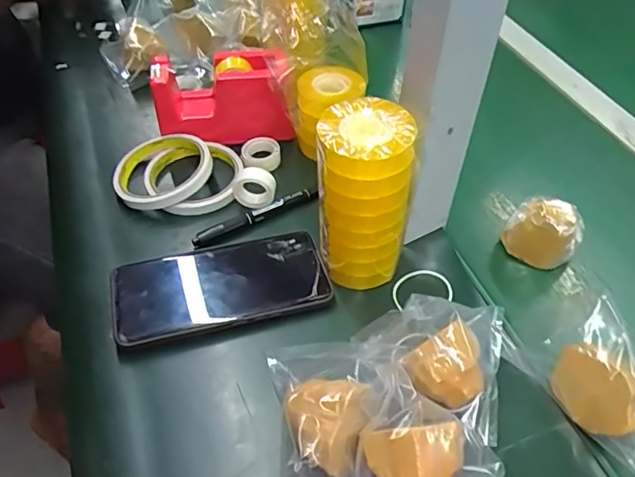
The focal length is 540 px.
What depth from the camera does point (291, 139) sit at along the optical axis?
0.539 meters

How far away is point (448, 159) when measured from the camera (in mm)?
390

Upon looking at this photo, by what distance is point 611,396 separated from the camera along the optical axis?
1.089 feet

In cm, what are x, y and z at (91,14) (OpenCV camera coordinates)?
(-26.7, -26.5, 63.4)

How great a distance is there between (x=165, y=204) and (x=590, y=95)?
0.433 m

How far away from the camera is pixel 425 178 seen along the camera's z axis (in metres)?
0.399

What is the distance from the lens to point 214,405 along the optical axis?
361mm

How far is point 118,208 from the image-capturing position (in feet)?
1.557

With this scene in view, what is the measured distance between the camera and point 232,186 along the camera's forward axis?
0.474 metres

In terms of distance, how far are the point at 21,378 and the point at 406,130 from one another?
0.986 meters

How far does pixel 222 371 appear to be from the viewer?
37.8 cm

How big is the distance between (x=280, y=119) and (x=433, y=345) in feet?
0.899

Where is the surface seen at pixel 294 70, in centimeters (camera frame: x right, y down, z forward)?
(-2.1, -15.2, 48.5)

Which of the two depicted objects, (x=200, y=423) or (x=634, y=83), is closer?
(x=200, y=423)

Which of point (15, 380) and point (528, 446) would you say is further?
point (15, 380)

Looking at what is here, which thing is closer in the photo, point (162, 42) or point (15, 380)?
point (162, 42)

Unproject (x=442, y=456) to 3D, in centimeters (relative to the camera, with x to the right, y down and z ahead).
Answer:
(7.1, 12.5, 30.7)

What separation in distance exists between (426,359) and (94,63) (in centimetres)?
48.0

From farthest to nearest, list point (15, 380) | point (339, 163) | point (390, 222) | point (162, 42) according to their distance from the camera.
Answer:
point (15, 380)
point (162, 42)
point (390, 222)
point (339, 163)

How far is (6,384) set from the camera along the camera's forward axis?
1018mm

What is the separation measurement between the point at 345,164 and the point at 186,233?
0.581 ft

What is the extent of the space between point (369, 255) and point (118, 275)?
0.620ft

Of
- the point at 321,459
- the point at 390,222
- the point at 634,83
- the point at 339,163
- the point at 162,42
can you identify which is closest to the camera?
the point at 321,459
